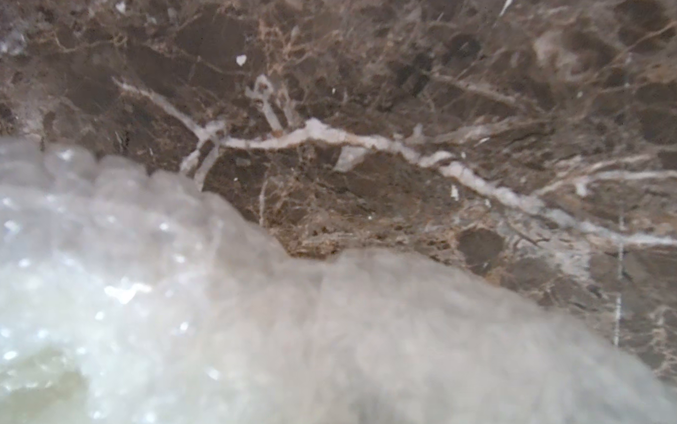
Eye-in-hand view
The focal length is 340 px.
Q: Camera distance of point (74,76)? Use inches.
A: About 5.9 inches from the camera.
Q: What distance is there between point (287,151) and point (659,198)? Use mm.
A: Around 134 millimeters, point to point.
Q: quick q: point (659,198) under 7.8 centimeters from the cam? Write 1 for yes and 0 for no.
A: 0
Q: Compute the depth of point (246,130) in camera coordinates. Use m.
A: It's about 0.139 meters away.
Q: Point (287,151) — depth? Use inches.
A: Point (287,151) sits about 5.4 inches away.
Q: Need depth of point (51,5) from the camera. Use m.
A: It's roughly 0.150 meters from the lens.
